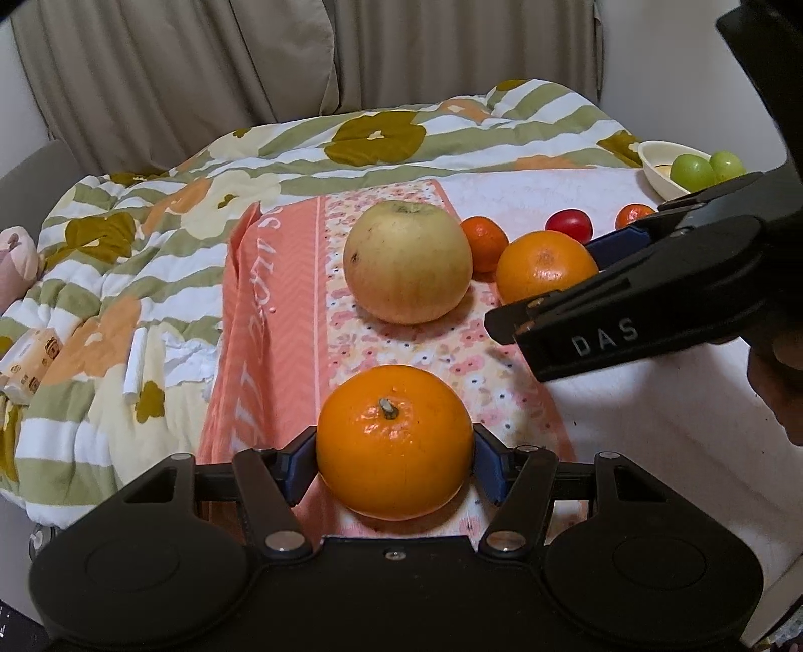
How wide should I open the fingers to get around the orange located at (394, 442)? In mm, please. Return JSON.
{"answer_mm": 55}
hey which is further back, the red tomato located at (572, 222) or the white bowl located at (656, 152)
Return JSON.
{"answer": "white bowl"}
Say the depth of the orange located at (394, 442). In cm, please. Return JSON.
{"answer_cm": 11.7}
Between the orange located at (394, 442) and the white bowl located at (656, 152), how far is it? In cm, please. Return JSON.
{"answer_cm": 45.6}
